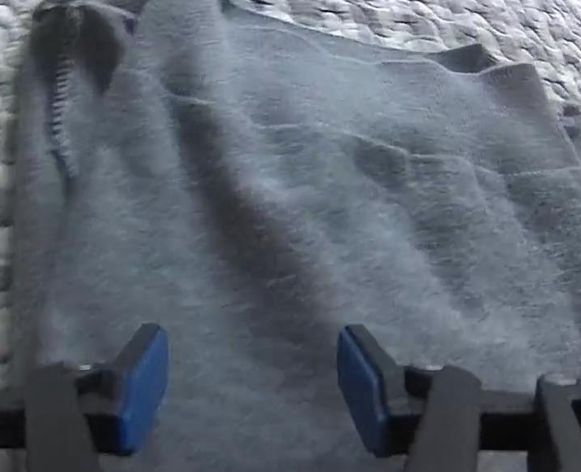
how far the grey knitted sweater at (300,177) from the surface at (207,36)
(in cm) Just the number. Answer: 7.8
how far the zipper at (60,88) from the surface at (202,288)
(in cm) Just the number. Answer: 9.7
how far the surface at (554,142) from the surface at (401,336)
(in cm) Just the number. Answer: 14.9
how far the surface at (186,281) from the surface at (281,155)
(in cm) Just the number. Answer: 6.0
